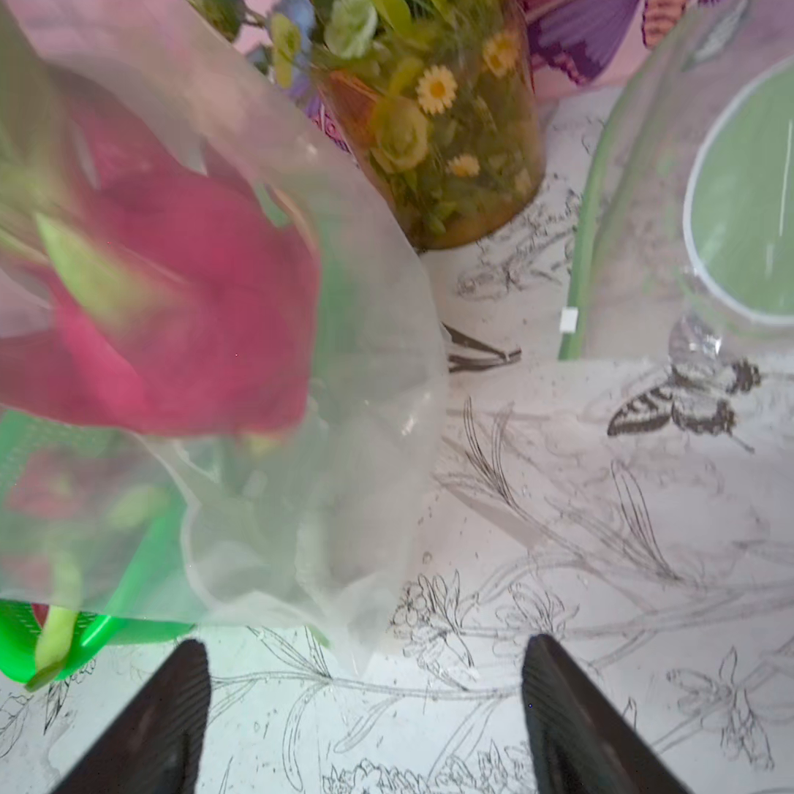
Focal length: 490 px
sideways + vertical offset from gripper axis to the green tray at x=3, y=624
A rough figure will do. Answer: left 22 cm; down 17 cm
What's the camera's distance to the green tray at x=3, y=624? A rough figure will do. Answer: about 30 cm
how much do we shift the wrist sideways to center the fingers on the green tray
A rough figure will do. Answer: left 22 cm
